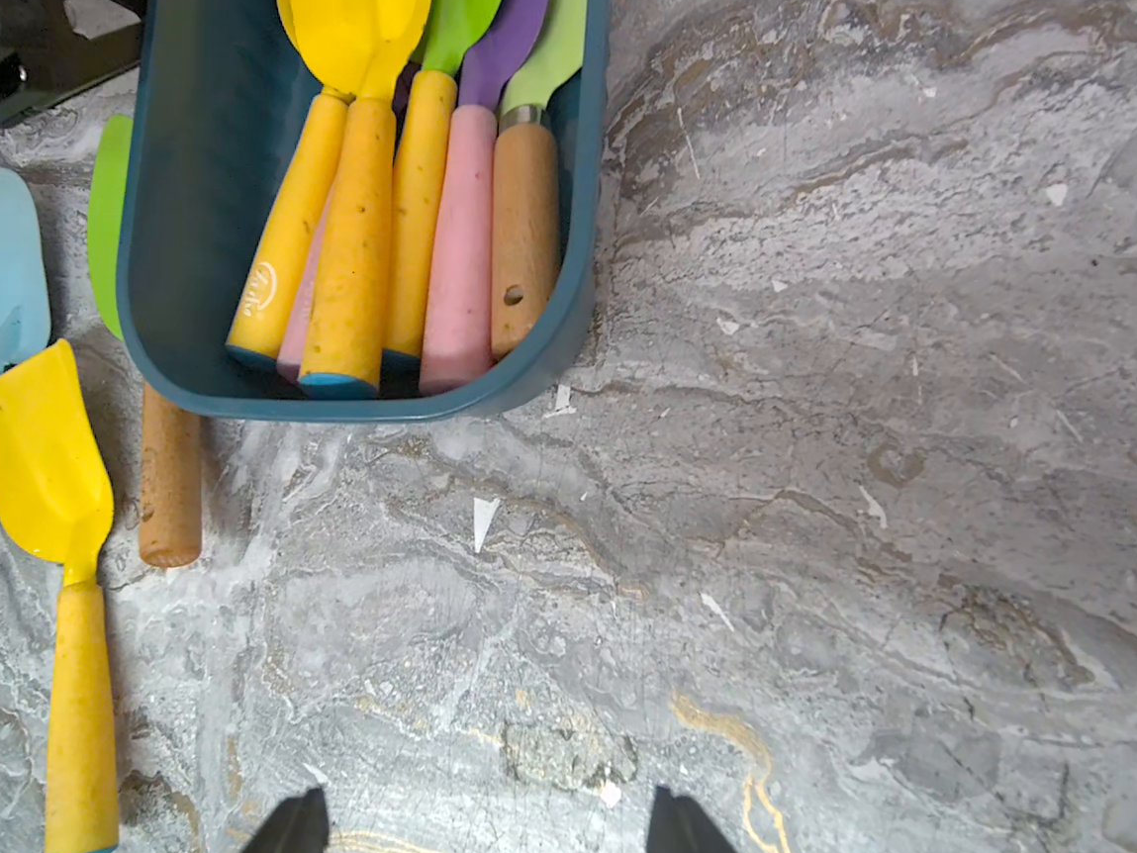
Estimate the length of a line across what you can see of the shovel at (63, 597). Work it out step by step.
Actual size: about 19.7 cm
Endpoints: (19, 365), (111, 849)
Size in the image = sqrt((111 - 19)^2 + (849 - 365)^2) = 493 px
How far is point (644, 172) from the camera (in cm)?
23.6
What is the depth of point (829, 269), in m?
0.212
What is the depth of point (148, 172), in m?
0.222
